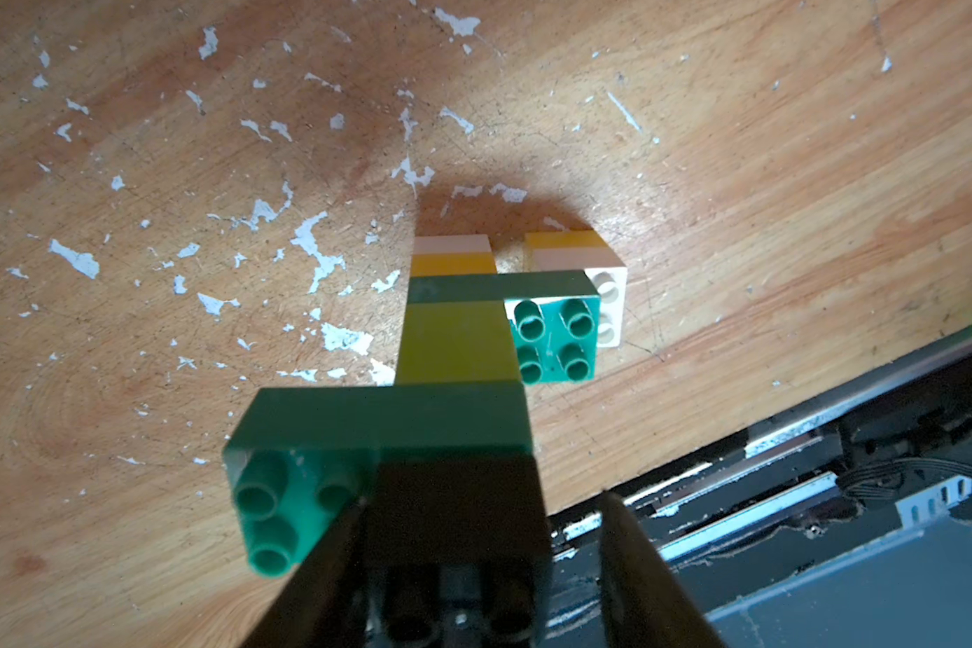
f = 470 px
State the lateral offset of the black cap at pixel (454,515) with respect to the gripper tips. Report lengths in cm.
left: 0.4 cm
Determine the vertical component, in the gripper camera image, of the black cap at pixel (454,515)'s offset from the gripper's pointing line. Report lengths in cm.
up: 1.5 cm
